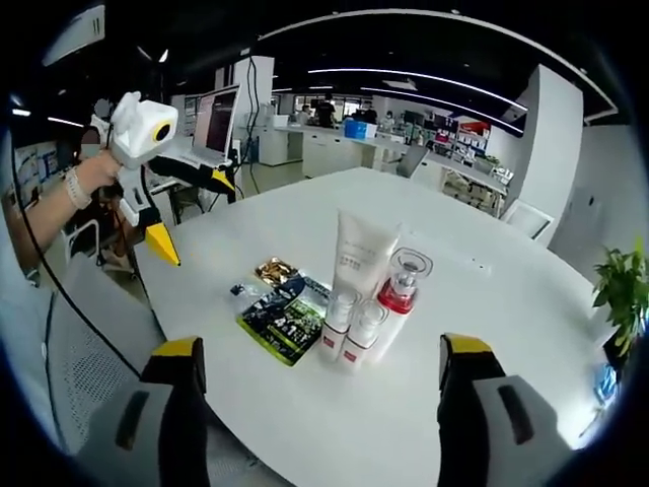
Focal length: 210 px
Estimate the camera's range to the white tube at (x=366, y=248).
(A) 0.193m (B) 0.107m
A
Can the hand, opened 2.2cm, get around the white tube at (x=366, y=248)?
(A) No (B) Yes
A
